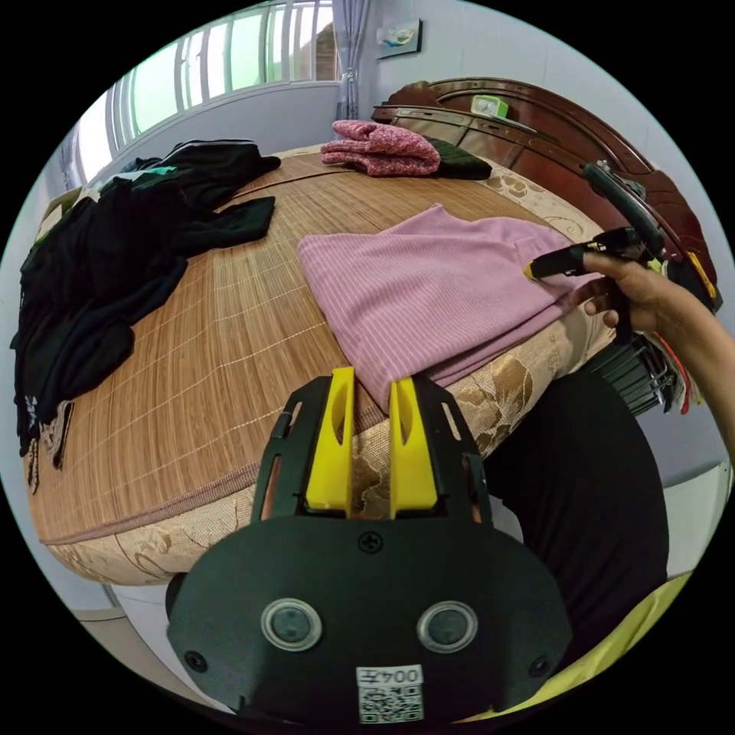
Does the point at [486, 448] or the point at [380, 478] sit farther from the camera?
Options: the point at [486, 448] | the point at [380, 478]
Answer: the point at [486, 448]
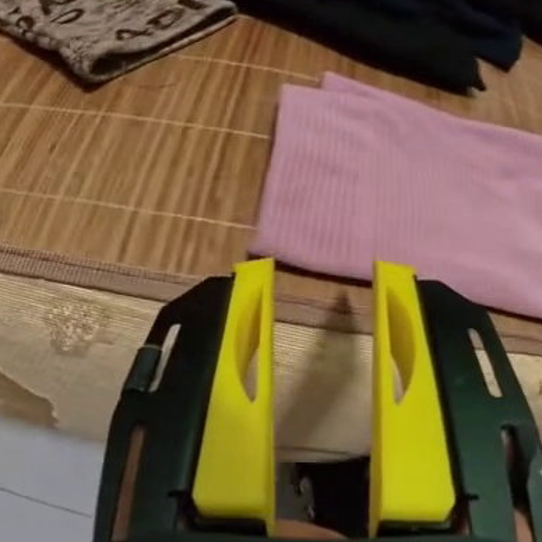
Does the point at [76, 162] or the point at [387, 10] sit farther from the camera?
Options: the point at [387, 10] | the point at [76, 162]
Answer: the point at [387, 10]
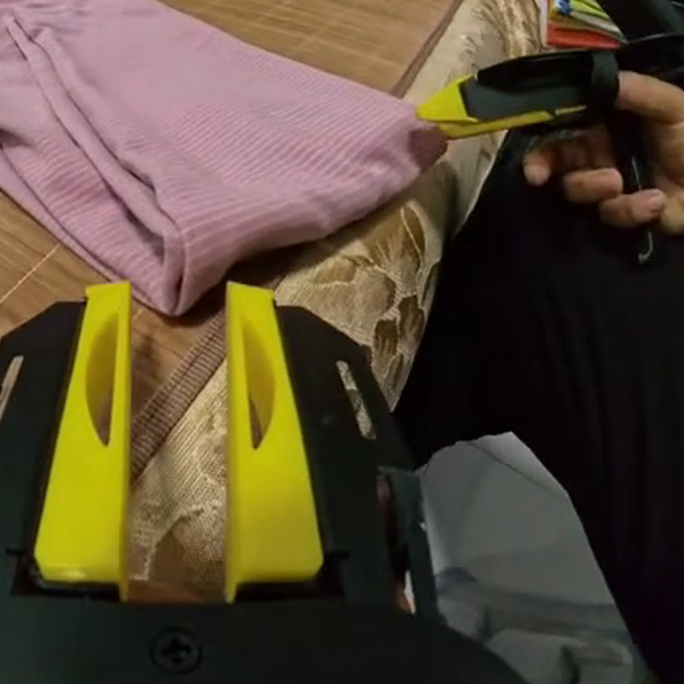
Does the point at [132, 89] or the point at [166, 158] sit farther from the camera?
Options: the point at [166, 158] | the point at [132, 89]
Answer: the point at [132, 89]
